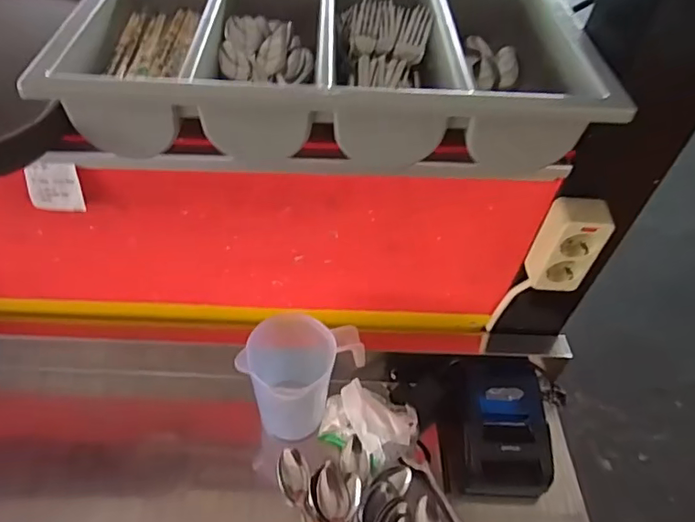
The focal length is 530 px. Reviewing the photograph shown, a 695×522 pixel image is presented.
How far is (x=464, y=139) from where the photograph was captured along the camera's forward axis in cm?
47.6

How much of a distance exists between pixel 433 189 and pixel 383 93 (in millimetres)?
171

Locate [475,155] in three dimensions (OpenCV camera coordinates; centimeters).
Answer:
(11.8, -9.7, 48.9)

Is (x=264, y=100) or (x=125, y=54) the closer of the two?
(x=264, y=100)

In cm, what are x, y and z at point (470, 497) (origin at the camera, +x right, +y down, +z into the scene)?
(16.8, 32.6, 76.2)

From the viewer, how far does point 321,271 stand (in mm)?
687

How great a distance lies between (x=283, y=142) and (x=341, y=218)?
16.0cm

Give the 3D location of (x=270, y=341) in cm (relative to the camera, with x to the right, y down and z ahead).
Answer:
(-9.9, 10.2, 67.4)

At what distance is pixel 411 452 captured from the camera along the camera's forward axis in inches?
28.80

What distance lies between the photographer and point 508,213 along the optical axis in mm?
612

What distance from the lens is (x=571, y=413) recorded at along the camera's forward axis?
1837 millimetres

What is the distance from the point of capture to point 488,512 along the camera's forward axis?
2.478ft

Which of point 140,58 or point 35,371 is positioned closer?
point 140,58

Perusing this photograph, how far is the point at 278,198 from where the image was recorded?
58.6 centimetres

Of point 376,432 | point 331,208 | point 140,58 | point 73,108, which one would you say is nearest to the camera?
point 73,108

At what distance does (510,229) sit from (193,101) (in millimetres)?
398

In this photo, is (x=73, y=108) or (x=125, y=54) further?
(x=125, y=54)

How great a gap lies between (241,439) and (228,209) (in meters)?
0.440

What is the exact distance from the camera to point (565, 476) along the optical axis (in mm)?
754

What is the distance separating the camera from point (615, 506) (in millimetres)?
1576

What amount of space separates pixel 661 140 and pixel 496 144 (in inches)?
7.63

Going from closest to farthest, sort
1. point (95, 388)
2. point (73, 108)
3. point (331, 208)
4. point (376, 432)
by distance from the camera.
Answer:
point (73, 108), point (331, 208), point (376, 432), point (95, 388)

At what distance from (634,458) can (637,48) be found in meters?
1.612
